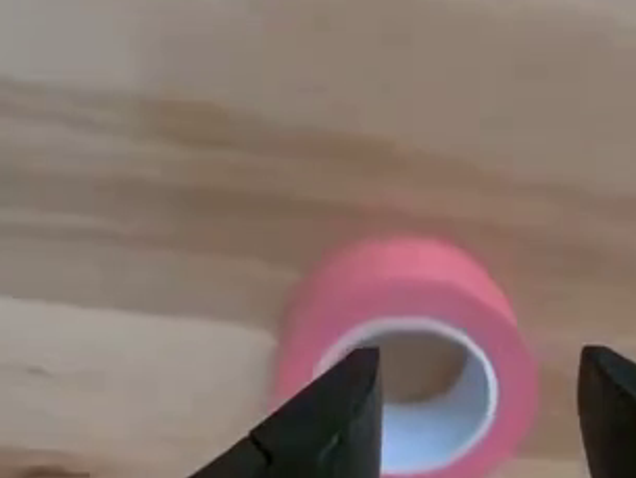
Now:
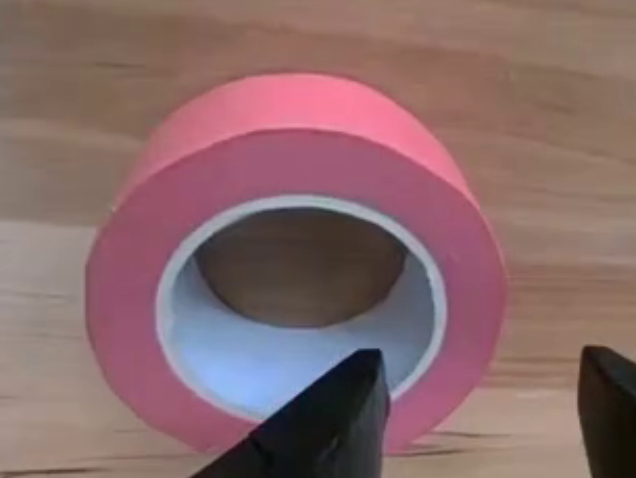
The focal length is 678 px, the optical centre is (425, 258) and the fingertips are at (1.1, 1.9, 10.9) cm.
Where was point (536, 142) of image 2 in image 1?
[564, 287]
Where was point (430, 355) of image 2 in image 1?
[482, 431]
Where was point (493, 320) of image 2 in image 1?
[528, 405]
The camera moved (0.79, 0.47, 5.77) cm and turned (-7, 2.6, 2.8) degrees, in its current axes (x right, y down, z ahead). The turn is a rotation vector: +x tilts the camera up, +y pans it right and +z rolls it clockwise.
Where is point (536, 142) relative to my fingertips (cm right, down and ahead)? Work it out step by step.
In image 1: (564, 287)
Lens distortion: small
Without the rotation = (564, 287) rotated by (7, -2.6, -2.8) degrees = (532, 198)
Shift in y = 198 - 142 = 56 px
Pixels from centre = 198 - 258 = -60 px
Depth = (focal length * move down - pixels from centre * move ahead) / shift = (678 * 0.47 - (-60) * 5.77) / 56 = (318.66 - (-346.2)) / 56 = 664.86 / 56 = 11.9 cm
Right of the camera = (x - centre x) * depth / focal length = (536 - 425) * 11.9 / 678 = 1.9 cm
Down from the camera = (y - centre y) * depth / focal length = (142 - 258) * 11.9 / 678 = -2.0 cm
Offset = (right, down, depth) - fingertips = (1.9, -2.0, 11.9) - (1.1, 1.9, 10.9) = (0.8, -3.9, 1.0) cm
Would the fingertips close on that exact spot? no
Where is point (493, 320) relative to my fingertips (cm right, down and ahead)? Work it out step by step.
In image 1: (528, 405)
Lens distortion: small
Without the rotation = (528, 405) rotated by (7, -2.6, -2.8) degrees = (500, 315)
Shift in x = 500 - 493 = 7 px, too small to triangulate
Depth ≈ 11.1 cm
Right of the camera = (x - centre x) * depth / focal length = (493 - 425) * 11.1 / 678 = 1.1 cm
Down from the camera = (y - centre y) * depth / focal length = (320 - 258) * 11.1 / 678 = 1.0 cm
Offset = (right, down, depth) - fingertips = (1.1, 1.0, 11.1) - (1.1, 1.9, 10.9) = (0.0, -0.9, 0.2) cm
Would the fingertips close on that exact spot? yes
